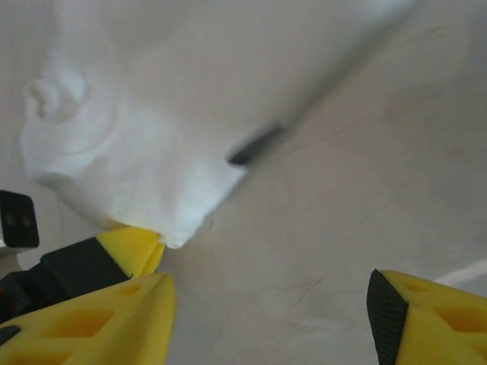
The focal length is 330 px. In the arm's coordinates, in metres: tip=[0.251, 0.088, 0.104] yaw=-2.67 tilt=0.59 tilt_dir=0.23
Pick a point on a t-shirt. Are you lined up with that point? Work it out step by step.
T-shirt: pixel (186, 87)
Where the gripper would land: (372, 182)
Error right in the image ≈ -0.124 m
Error up in the image ≈ 0.042 m
Image right, in the arm's axes = (cos(yaw), sin(yaw)) = (cos(-2.67), sin(-2.67)) = (-0.891, -0.454)
Image up, in the arm's axes = (-sin(yaw), cos(yaw)) = (0.454, -0.891)
Move = error right * image right + error up * image up = -0.124 * (-0.891, -0.454) + 0.042 * (0.454, -0.891) = (0.130, 0.019) m
Target = tip + move = (0.251, 0.088) + (0.130, 0.019) = (0.381, 0.107) m
Distance to move = sqrt(0.130^2 + 0.019^2) = 0.131 m
Lined up (within 0.02 m)? 0.131 >= 0.02, so no
